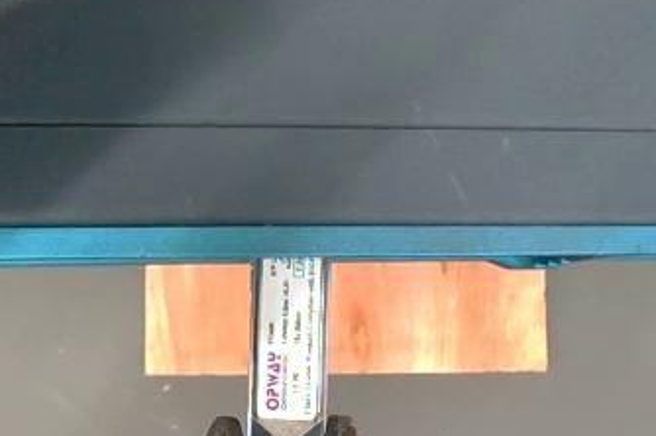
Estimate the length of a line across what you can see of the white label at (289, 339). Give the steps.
True size: about 1.0 cm
Edges: (259, 338), (319, 340)
Size in pixels = sqrt((319 - 259)^2 + (340 - 338)^2) = 60 px
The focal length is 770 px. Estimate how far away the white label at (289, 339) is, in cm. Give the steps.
Distance = focal length * true size / size in pixels = 770 * 1.0 / 60 = 12.8 cm
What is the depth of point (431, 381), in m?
0.43
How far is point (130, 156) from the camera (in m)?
0.12
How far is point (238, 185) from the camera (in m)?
0.12
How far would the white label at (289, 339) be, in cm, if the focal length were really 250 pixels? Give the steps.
Distance = focal length * true size / size in pixels = 250 * 1.0 / 60 = 4.2 cm
